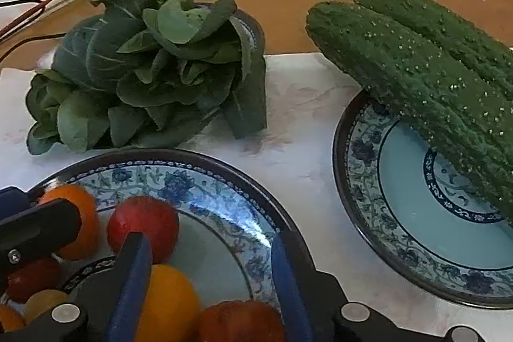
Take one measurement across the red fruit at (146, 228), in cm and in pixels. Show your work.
True span: about 2.9 cm
Opposite edges: (110, 218), (177, 237)
Span in pixels = sqrt((177 - 110)^2 + (237 - 218)^2) = 70 px
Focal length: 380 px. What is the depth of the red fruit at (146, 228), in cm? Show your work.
Depth = focal length * true span / span in pixels = 380 * 2.9 / 70 = 15.7 cm
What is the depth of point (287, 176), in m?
0.185
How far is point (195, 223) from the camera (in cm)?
17.1
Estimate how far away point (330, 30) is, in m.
0.192
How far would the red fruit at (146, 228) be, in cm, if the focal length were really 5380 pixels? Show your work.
Depth = focal length * true span / span in pixels = 5380 * 2.9 / 70 = 222.9 cm
